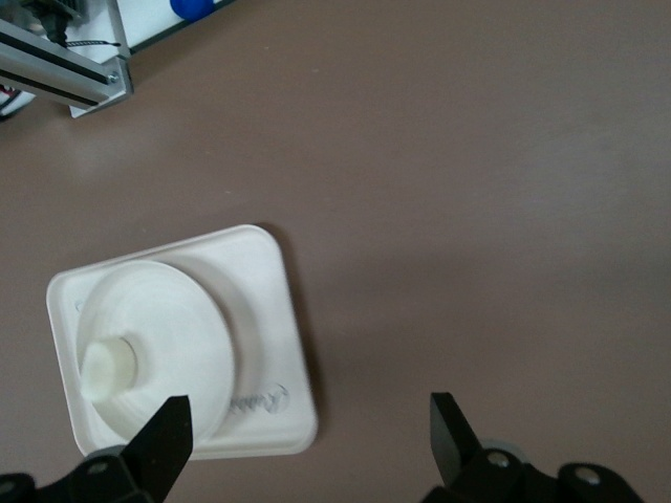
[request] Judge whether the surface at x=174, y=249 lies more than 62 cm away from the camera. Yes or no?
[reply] No
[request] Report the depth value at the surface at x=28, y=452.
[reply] Around 50.7 cm
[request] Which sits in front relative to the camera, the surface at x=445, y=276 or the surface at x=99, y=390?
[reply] The surface at x=445, y=276
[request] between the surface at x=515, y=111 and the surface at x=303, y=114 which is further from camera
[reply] The surface at x=303, y=114
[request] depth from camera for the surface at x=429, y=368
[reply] Around 34.6 cm
